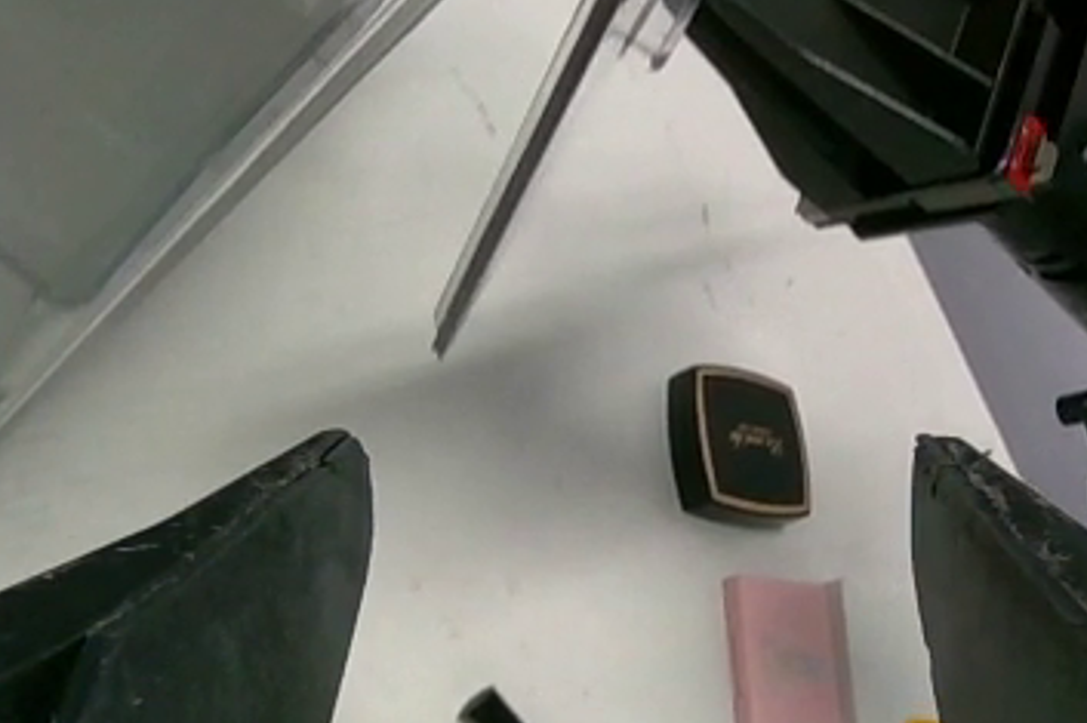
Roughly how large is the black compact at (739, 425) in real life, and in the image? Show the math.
Real size ≈ 6.8 cm
Opposite edges: (739, 370), (739, 521)
Size in pixels = 521 - 370 = 151 px
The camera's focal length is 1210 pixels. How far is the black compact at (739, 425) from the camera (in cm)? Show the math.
Distance from the camera = focal length · real size / size in pixels = 1210 · 6.8 / 151 = 54.5 cm
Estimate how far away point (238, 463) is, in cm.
38.4
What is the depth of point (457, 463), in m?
0.441
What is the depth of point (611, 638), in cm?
45.8
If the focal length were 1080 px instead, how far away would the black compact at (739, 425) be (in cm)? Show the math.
Distance from the camera = focal length · real size / size in pixels = 1080 · 6.8 / 151 = 48.6 cm
